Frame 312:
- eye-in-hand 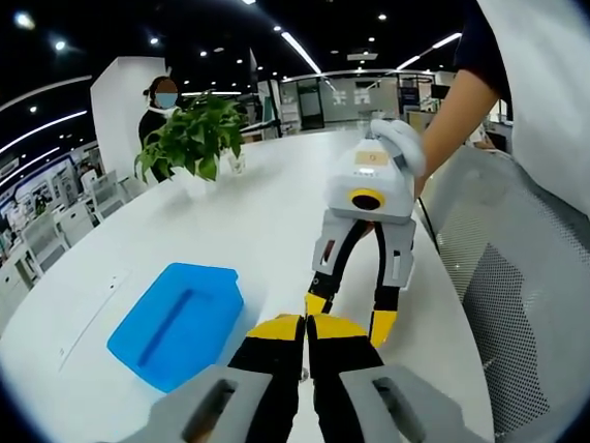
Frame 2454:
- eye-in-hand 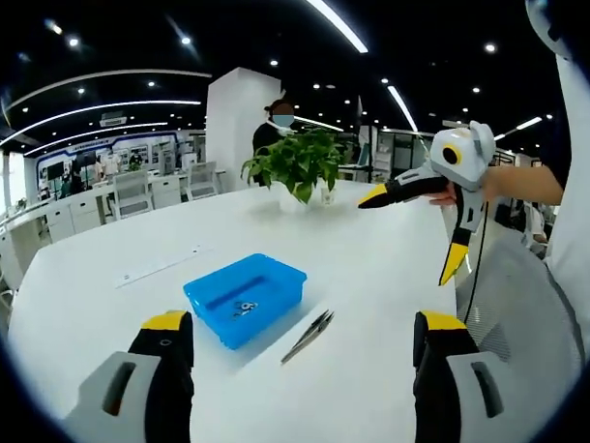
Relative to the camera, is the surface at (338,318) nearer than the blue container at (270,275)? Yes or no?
Yes
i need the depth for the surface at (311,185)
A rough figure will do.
About 72 cm
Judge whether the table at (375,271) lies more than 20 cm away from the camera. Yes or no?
Yes
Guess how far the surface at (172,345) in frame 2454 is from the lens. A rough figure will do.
About 7 cm
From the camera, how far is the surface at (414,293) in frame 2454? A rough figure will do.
About 33 cm
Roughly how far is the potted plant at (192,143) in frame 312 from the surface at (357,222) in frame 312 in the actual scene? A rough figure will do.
About 55 cm
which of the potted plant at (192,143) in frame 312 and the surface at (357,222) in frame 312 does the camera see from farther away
The potted plant at (192,143) in frame 312
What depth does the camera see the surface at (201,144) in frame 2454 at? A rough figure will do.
About 529 cm
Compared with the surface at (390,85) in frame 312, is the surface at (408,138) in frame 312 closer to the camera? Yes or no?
Yes
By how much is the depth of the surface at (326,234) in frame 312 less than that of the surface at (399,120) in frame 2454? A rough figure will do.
435 cm
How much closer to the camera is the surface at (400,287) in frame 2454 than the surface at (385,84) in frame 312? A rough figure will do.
415 cm
